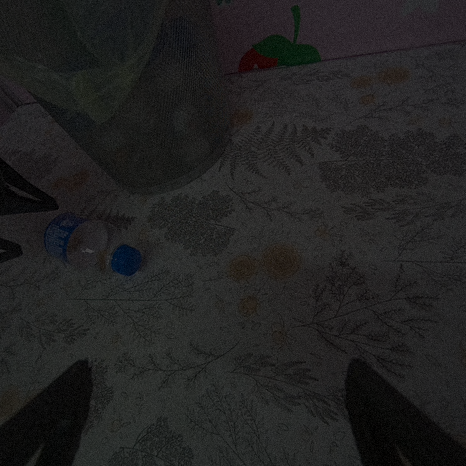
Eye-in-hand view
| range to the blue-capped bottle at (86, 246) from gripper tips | 25 cm |
